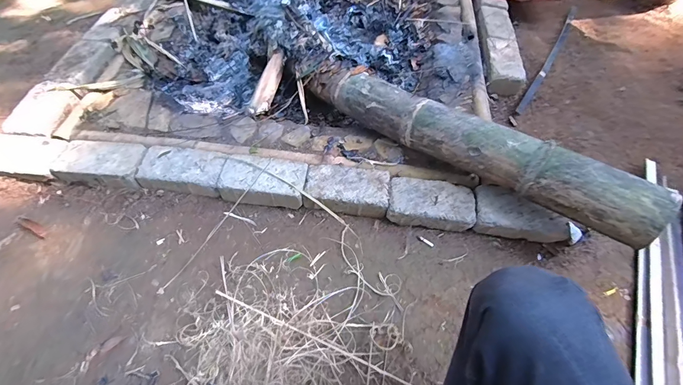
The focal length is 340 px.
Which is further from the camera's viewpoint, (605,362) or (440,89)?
(440,89)

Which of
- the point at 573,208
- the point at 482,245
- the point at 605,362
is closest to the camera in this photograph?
the point at 605,362

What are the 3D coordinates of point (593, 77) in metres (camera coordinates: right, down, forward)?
(0.893, -0.405, 1.188)

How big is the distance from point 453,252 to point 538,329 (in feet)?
1.674

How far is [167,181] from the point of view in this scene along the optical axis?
0.832 meters

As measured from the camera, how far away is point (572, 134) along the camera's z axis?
101.6 centimetres

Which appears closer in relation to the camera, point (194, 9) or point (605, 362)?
point (605, 362)

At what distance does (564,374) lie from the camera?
0.297 m

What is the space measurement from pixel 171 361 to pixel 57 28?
1400mm

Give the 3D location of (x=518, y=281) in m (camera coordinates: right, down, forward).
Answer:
(0.178, 0.090, 0.338)

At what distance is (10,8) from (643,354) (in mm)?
2406

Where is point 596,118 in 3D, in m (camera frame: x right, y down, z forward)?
(0.816, -0.238, 1.075)

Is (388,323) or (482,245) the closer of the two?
(388,323)

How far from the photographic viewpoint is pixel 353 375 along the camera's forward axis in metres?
0.654

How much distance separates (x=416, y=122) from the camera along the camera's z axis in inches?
31.71

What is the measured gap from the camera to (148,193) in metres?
0.858

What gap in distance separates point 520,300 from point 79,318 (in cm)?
83.9

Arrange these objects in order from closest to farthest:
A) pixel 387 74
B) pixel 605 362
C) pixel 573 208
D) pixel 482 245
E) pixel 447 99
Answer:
pixel 605 362
pixel 573 208
pixel 482 245
pixel 447 99
pixel 387 74

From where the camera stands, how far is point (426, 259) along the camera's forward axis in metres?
0.801

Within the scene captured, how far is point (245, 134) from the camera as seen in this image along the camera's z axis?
94.6 centimetres

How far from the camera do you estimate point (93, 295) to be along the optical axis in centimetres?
73.8

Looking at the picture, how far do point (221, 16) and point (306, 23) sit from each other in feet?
1.403

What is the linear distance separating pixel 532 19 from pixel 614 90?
0.537 meters
